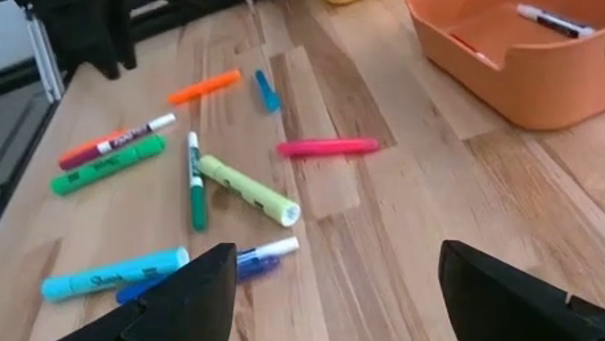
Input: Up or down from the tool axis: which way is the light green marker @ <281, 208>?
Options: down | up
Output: down
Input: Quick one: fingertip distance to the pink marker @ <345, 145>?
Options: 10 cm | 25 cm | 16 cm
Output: 25 cm
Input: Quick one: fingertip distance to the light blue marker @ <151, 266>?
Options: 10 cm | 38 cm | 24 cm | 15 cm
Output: 24 cm
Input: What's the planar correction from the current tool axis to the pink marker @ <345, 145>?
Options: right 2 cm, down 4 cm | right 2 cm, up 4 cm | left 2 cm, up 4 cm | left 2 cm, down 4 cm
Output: right 2 cm, down 4 cm
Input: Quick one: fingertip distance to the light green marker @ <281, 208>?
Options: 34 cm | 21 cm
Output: 21 cm
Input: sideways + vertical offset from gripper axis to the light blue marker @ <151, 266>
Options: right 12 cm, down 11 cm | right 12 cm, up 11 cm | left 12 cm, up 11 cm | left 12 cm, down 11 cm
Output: left 12 cm, down 11 cm
